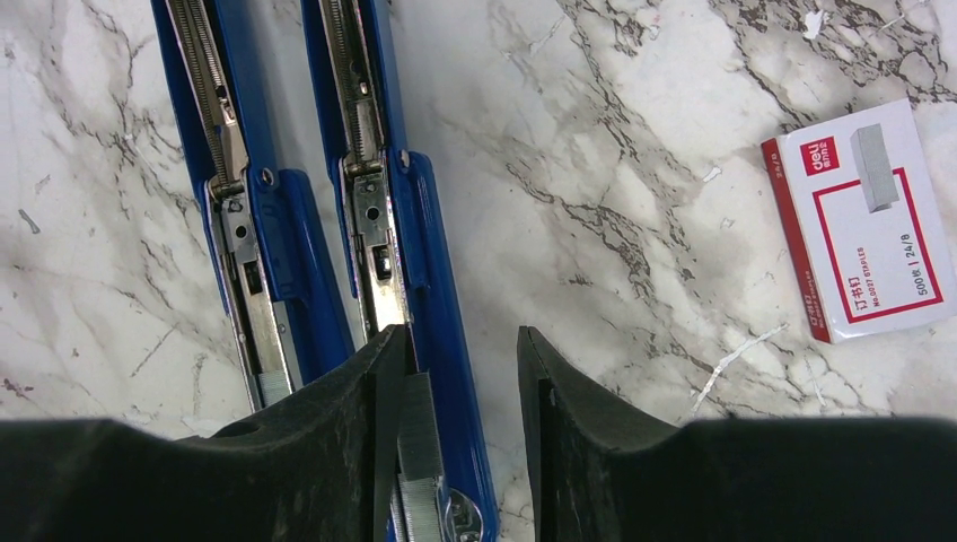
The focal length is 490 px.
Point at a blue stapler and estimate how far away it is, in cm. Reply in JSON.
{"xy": [254, 197], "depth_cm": 15.6}
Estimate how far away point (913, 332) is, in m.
0.159
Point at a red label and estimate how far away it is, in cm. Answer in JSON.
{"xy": [818, 151], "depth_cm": 15.0}
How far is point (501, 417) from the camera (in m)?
0.178
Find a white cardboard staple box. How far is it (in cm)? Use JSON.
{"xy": [845, 164], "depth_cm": 14.9}
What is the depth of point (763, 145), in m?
0.160
